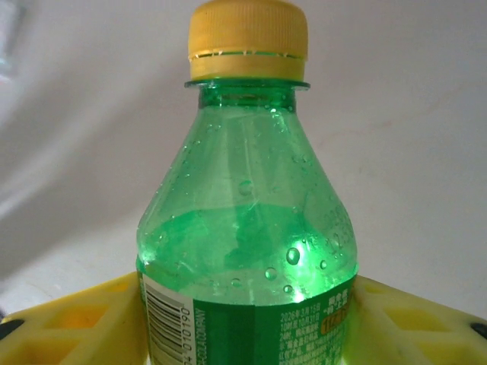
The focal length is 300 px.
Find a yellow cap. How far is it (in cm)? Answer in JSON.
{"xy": [240, 38], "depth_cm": 6.7}
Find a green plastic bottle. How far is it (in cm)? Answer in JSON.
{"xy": [247, 266], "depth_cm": 6.2}
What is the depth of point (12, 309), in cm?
33.9
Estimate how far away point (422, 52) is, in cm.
28.2
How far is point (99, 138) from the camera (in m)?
0.348
